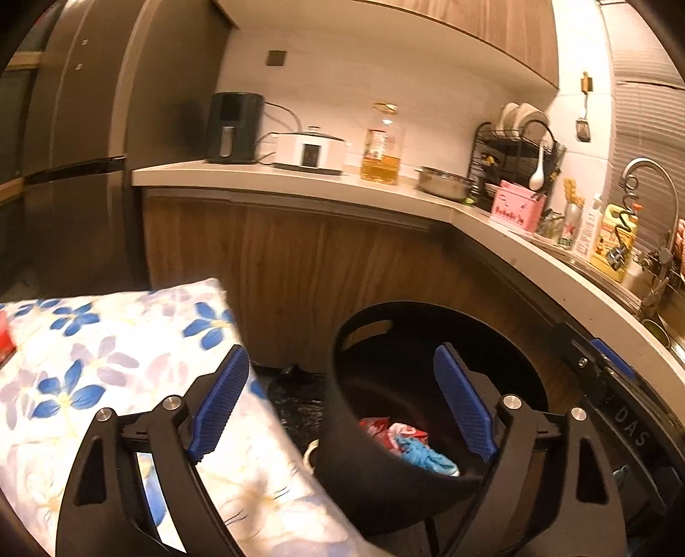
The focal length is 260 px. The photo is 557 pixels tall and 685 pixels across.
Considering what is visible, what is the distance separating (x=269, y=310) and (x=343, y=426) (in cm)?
71.5

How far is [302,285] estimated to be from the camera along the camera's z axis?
0.81 metres

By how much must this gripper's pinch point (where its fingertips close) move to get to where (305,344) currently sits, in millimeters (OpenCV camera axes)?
(-126, 193, 788)

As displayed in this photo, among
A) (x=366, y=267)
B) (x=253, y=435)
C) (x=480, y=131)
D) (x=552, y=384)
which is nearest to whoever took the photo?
(x=253, y=435)

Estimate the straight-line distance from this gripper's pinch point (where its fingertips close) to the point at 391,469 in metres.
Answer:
0.09

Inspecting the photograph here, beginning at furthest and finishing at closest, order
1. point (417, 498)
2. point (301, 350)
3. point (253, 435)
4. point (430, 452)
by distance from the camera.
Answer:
1. point (301, 350)
2. point (430, 452)
3. point (253, 435)
4. point (417, 498)

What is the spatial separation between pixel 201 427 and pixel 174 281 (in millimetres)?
886

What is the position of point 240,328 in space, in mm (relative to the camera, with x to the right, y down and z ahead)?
(-352, 170, 869)

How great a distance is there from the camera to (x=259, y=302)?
825mm

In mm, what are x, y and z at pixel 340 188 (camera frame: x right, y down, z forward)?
(-1, -244, 674)

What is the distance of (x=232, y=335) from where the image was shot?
0.32m

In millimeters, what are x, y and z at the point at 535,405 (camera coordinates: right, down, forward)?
(195, 125, 189)

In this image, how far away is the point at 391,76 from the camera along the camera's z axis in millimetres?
974

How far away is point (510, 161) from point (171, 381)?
1552mm

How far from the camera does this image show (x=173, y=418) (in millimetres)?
60

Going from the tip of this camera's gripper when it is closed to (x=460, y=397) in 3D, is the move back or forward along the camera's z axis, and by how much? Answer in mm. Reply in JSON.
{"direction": "back", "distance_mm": 48}

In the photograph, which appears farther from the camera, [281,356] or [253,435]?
[281,356]

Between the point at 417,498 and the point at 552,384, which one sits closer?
the point at 417,498

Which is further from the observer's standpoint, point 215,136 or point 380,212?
point 215,136

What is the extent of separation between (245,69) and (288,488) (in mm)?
1458

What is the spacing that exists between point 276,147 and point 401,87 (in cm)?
69.3

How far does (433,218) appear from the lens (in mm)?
715

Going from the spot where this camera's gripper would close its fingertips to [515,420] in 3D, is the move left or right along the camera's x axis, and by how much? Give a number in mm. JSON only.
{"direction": "right", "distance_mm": 53}

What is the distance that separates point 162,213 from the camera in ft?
2.19

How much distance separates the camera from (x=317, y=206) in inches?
27.75

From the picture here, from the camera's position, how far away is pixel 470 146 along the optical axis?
1134mm

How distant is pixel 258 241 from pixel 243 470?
0.65m
